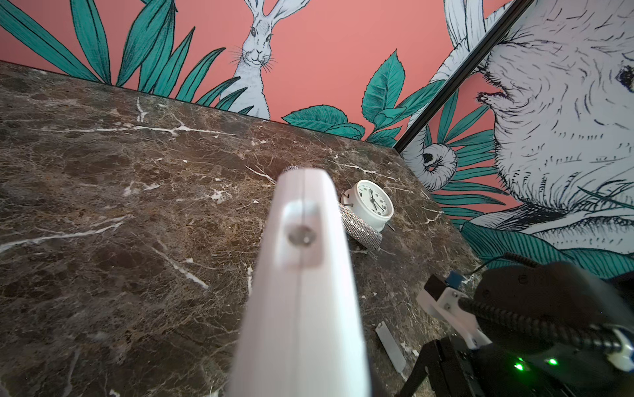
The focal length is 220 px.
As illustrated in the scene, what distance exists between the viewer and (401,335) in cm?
36.7

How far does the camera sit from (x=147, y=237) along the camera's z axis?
0.28 m

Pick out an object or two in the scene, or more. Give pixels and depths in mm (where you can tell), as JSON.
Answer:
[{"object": "remote control", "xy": [301, 292]}, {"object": "sprinkle tube", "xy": [362, 232], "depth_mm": 437}]

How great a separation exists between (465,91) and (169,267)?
95.6cm

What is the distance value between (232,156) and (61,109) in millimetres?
255

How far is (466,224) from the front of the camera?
2.469ft

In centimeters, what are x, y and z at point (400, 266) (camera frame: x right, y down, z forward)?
(19.0, 14.9, 47.1)

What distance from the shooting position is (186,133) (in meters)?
0.43

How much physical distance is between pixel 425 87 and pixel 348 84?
1.056ft

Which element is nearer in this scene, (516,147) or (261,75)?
(261,75)

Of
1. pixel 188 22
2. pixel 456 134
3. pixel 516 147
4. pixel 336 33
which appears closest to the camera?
pixel 188 22

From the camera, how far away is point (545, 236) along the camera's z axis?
0.60 m

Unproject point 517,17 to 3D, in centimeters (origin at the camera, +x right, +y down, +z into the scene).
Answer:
(61.1, -47.8, 65.3)

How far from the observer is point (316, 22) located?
0.51 m

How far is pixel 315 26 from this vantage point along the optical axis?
0.51 metres

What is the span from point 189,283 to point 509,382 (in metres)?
0.34

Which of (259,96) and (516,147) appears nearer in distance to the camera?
(259,96)

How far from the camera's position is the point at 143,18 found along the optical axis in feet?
1.30
